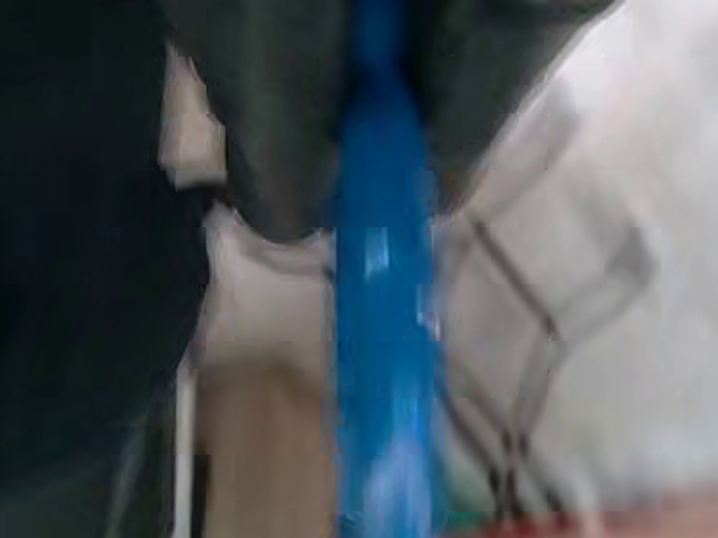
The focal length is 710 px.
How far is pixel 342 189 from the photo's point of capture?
0.07m

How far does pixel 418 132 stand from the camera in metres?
0.07

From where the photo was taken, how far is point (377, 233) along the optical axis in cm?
6.4

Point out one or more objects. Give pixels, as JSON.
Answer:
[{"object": "blue bar", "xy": [382, 364]}]

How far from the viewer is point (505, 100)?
6.7cm

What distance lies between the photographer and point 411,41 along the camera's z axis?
6.7 centimetres

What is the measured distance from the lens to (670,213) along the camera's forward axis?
1076 mm

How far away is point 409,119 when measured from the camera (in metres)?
0.07
